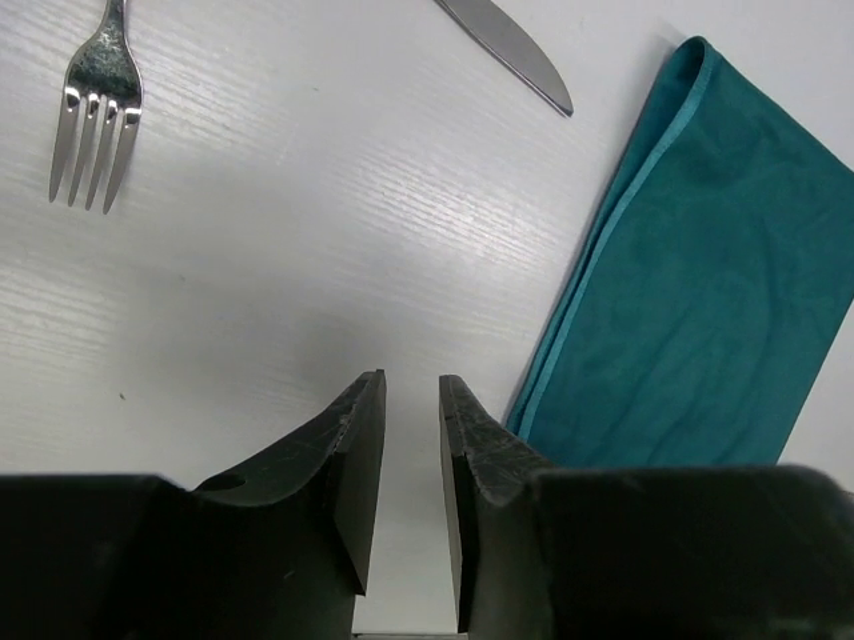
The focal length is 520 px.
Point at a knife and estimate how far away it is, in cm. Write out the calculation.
Position in the image: (494, 30)
Opposite edges: (500, 60), (525, 32)
Apparent size = sqrt((525 - 500)**2 + (60 - 32)**2) = 38 px
Actual size ~ 1.7 cm
Depth = focal length * actual size / apparent size = 520 * 1.7 / 38 = 23.3 cm
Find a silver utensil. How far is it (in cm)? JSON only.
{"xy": [102, 76], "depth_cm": 17.9}
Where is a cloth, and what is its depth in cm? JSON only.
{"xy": [691, 330], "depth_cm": 33.2}
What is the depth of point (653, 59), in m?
0.266
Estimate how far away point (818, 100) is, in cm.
32.1
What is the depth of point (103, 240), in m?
0.193
